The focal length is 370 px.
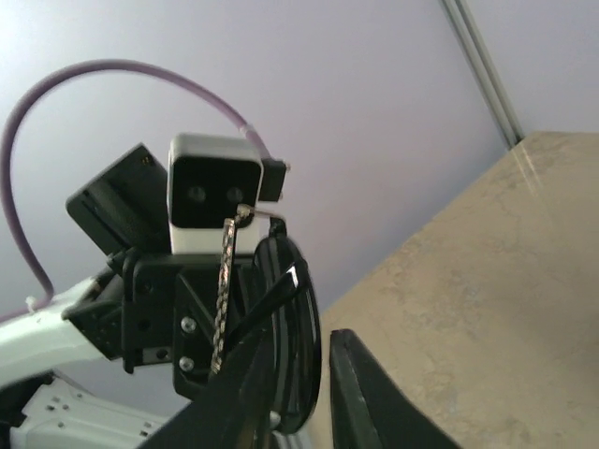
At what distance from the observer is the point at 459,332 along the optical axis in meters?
0.51

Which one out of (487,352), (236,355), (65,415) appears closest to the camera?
(236,355)

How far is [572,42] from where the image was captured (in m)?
0.57

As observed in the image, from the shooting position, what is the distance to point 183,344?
17.9 centimetres

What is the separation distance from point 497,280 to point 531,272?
0.04m

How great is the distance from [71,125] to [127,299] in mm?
520

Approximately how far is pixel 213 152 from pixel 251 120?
0.51 meters

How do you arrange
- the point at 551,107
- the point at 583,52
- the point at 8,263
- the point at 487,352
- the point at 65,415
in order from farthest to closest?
1. the point at 551,107
2. the point at 8,263
3. the point at 583,52
4. the point at 487,352
5. the point at 65,415

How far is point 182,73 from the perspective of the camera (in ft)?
1.98

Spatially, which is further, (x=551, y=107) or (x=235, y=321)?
(x=551, y=107)

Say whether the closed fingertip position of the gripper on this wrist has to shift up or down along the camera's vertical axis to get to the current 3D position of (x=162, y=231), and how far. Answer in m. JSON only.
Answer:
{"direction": "up", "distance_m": 0.027}

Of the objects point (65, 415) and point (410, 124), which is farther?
point (410, 124)

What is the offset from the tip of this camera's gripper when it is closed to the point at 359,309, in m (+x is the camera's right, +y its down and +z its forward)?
(0.110, 0.127, 0.581)

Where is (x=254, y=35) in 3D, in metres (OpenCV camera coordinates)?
(-0.078, -0.319, 0.619)

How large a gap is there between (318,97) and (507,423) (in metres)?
0.56

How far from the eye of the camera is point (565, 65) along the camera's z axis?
60.6 cm

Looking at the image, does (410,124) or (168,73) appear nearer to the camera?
(168,73)

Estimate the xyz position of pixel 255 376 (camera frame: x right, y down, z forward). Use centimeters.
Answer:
(-0.9, 3.2, 7.5)

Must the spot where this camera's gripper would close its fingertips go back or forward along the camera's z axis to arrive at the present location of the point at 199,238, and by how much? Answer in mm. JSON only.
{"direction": "forward", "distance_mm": 95}

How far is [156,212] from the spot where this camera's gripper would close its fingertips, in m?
0.18

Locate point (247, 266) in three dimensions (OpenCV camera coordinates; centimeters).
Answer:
(-2.7, 2.2, 18.9)

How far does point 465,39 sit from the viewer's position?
2.328 ft

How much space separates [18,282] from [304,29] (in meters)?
0.66

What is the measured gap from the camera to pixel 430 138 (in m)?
0.76

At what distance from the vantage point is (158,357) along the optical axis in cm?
19.7

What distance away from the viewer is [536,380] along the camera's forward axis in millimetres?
405

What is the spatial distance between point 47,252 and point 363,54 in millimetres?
661
